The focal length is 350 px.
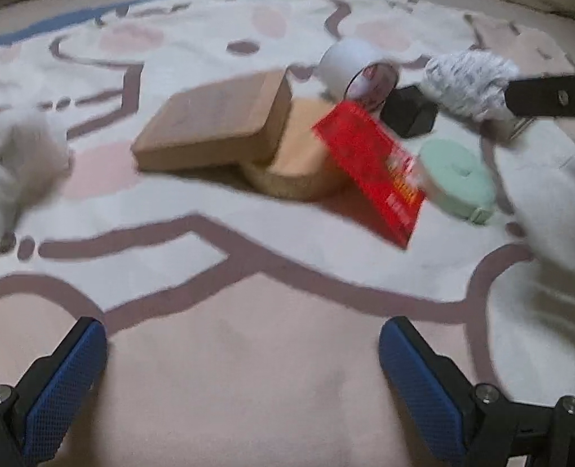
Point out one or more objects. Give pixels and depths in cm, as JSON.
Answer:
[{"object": "brown box", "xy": [216, 120], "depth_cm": 14.7}, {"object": "mint round tape measure", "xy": [458, 179], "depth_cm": 15.9}, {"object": "red packet", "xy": [374, 171], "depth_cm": 14.3}]

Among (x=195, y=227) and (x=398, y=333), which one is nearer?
(x=398, y=333)

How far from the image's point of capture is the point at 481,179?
16.3cm

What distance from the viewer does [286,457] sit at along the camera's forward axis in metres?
0.09

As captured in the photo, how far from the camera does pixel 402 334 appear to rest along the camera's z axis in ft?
0.33

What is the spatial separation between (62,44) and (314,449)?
358 millimetres

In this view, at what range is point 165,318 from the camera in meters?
0.12

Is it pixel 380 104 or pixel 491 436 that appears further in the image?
pixel 380 104

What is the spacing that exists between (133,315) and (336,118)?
118 millimetres

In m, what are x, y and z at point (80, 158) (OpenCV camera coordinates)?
(-0.114, -0.042, 0.165)

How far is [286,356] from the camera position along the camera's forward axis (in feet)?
0.37

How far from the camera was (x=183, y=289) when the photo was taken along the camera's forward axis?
12.5 cm

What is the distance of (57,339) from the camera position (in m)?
0.11

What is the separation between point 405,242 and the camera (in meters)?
0.14

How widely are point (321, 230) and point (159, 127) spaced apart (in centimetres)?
9.5

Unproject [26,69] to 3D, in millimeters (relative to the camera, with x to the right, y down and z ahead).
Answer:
(-222, -144, 212)

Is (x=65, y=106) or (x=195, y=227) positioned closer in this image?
(x=195, y=227)

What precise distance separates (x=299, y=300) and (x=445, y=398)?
0.07 meters
